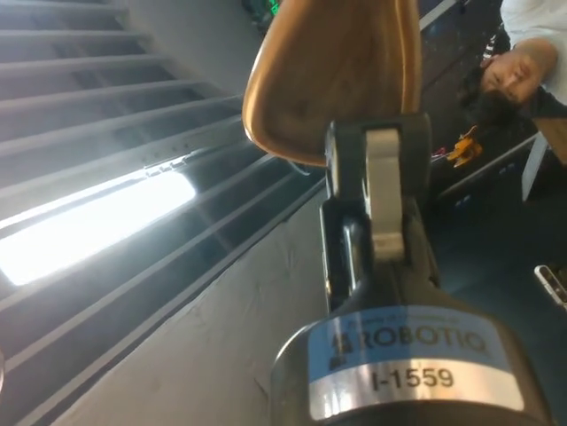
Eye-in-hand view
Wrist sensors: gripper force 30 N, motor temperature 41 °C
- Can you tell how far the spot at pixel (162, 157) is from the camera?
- The camera is 2.65 metres from the spot at pixel (162, 157).
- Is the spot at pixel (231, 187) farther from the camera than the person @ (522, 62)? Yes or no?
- yes
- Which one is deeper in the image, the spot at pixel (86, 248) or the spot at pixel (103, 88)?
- The spot at pixel (103, 88) is further.
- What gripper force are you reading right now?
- My gripper force reading is 30 N.
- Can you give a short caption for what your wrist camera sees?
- A Robotiq gripper with a brown, curved object at its fingertips, under a bright ceiling light, as a person sits in the background.
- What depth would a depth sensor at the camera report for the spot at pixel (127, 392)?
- Around 1.89 metres.
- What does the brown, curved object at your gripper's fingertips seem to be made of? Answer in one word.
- Wood
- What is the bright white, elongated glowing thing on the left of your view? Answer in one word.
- Light
